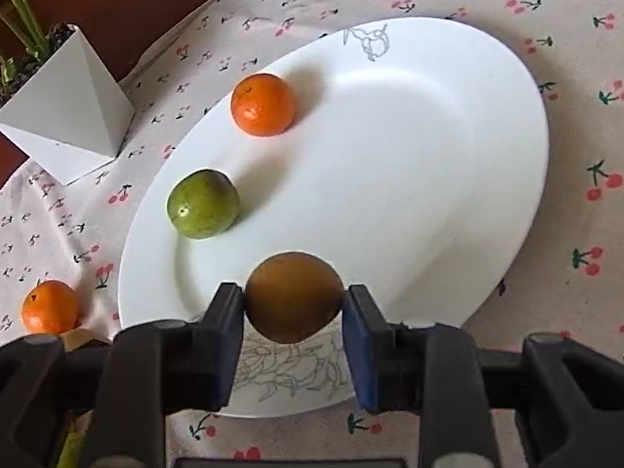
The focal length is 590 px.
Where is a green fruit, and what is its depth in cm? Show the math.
Location: (202, 207)
Edges: (171, 220), (235, 188)
Span in pixels = √((235 - 171)² + (220 - 188)²) = 72 px
True span ≈ 3.2 cm
Distance from the camera = focal length × true span / span in pixels = 590 × 3.2 / 72 = 26.2 cm
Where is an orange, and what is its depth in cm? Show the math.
Location: (263, 100)
Edges: (230, 104), (296, 104)
Span in pixels = 296 - 230 = 66 px
True span ≈ 3.3 cm
Distance from the camera = focal length × true span / span in pixels = 590 × 3.3 / 66 = 29.5 cm
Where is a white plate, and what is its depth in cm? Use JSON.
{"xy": [408, 172], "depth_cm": 23.5}
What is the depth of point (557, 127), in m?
0.212
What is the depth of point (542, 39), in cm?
24.6
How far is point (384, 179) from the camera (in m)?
0.240
